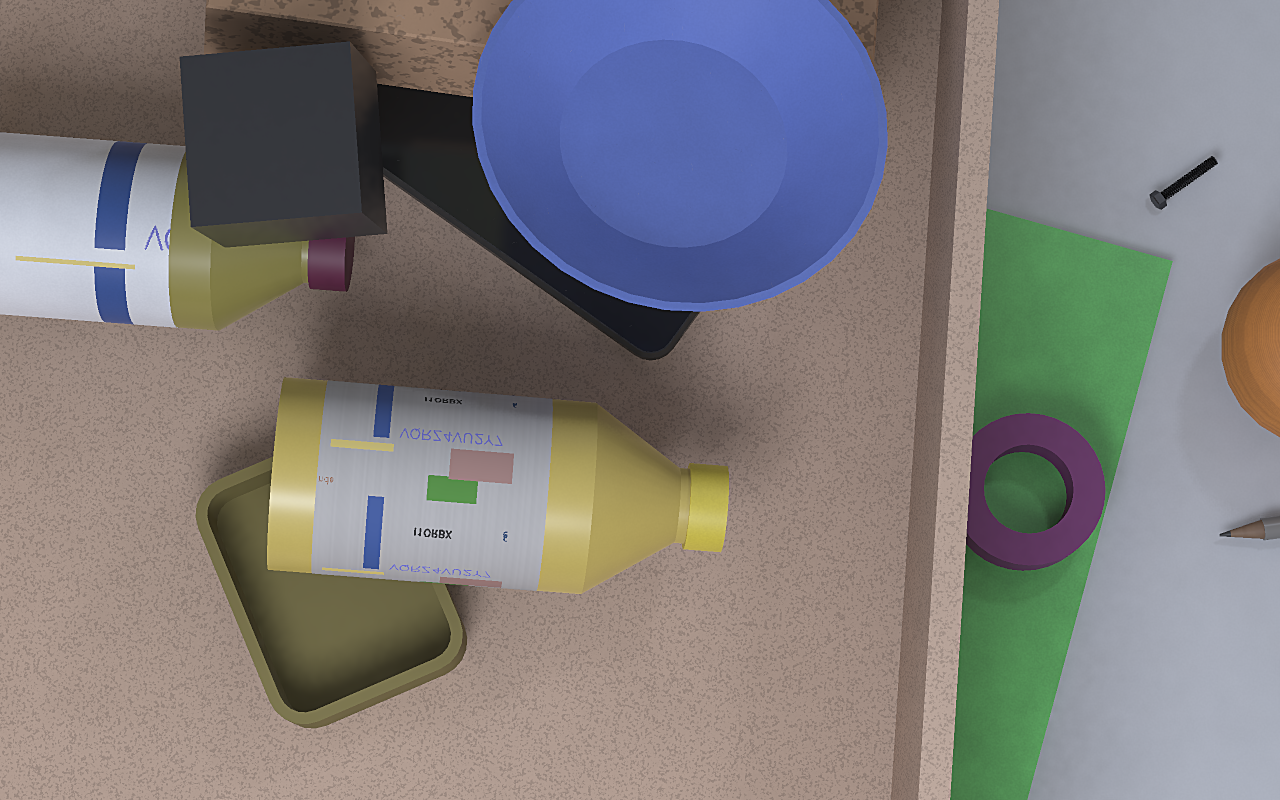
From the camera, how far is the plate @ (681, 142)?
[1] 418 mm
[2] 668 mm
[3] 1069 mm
3
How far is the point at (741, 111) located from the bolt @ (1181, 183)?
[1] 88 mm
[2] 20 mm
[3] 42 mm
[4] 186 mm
4
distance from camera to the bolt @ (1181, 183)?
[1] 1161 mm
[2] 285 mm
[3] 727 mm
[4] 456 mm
1
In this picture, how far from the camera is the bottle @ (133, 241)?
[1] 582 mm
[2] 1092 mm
2
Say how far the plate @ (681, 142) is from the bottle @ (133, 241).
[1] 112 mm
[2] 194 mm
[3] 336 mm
2
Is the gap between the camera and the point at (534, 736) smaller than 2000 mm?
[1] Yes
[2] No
1
